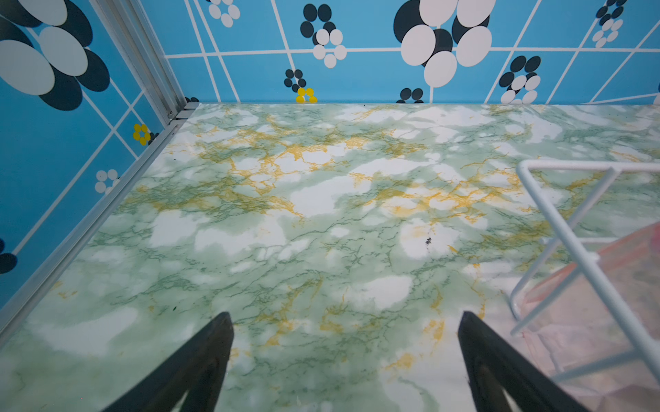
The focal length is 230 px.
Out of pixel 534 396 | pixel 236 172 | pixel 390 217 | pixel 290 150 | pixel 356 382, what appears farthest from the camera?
pixel 290 150

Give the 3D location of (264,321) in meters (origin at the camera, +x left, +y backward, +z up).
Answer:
(0.060, -0.173, -0.092)

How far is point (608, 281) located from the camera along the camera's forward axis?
8.1 centimetres

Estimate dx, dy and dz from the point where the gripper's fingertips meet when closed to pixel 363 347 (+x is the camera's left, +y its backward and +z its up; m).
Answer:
(-0.014, -0.070, -0.053)

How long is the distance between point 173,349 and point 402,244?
19.1cm

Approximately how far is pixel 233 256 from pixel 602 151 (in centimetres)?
47.3

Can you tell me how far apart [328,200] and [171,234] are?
15.6 cm

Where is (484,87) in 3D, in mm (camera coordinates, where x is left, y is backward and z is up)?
(-254, -425, 177)

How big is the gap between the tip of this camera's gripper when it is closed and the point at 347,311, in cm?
9.2

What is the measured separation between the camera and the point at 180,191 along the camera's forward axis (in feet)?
0.846

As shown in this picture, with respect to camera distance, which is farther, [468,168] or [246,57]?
[246,57]

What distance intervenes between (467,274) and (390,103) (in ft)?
1.065

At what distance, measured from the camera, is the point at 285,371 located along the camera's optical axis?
15.4 centimetres

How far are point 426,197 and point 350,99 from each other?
25.4 cm

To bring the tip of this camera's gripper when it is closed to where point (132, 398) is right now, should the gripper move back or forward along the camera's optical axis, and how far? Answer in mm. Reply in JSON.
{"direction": "back", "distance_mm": 38}

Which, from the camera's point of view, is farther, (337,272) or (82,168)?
(82,168)

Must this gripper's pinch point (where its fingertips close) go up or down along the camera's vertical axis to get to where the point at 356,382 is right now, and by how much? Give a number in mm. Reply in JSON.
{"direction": "down", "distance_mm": 66}

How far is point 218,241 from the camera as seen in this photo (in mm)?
217

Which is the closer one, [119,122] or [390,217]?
[390,217]

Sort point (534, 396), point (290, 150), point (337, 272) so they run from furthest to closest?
point (290, 150) → point (337, 272) → point (534, 396)

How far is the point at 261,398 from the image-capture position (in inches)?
5.71

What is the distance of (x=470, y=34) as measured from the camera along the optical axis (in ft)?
1.215

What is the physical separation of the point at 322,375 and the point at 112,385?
0.134 meters

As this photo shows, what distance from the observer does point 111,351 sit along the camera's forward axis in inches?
6.30

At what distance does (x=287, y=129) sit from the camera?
34.1cm

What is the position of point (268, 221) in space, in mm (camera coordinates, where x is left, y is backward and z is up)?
(76, -233, -29)

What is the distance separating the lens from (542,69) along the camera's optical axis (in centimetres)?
40.6
